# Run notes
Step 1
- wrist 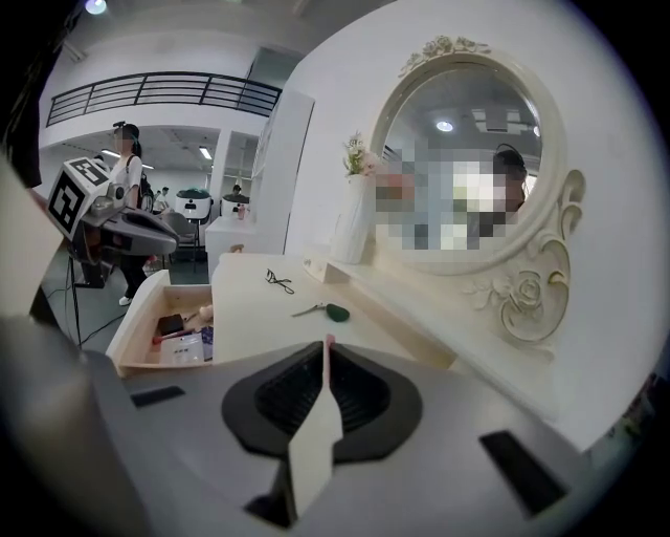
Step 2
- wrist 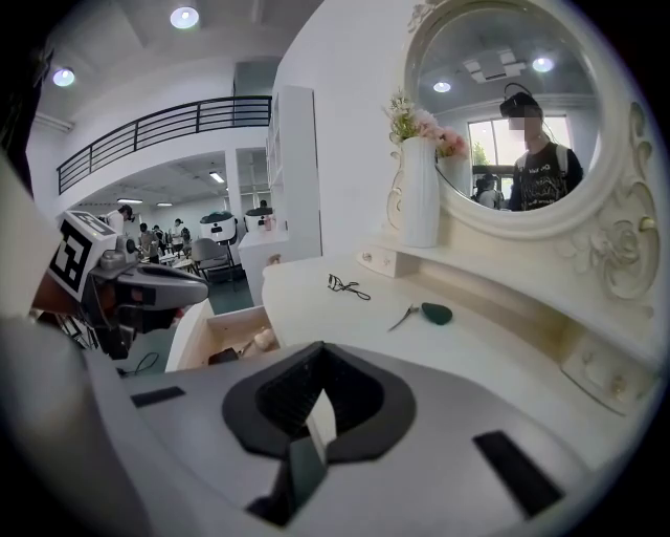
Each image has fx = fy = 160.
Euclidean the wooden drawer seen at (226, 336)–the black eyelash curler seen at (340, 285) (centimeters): 34.9
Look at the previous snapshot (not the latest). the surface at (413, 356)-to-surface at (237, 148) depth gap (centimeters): 265.1
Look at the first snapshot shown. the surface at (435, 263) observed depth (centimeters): 30.8
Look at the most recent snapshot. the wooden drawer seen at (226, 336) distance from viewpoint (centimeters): 37.9
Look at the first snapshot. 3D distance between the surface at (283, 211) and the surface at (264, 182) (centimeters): 25.2
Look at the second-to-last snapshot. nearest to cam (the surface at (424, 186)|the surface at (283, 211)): surface at (424, 186)
